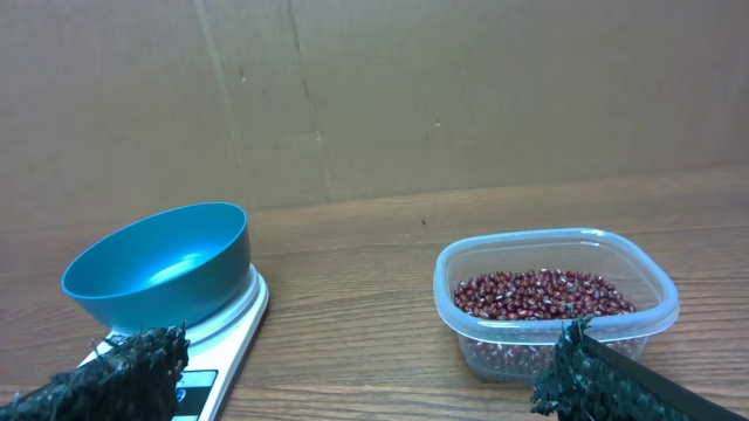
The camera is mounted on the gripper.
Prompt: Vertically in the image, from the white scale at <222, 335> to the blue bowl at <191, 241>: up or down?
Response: up

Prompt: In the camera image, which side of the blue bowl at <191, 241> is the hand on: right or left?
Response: right

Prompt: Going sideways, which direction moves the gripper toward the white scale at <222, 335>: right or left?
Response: left

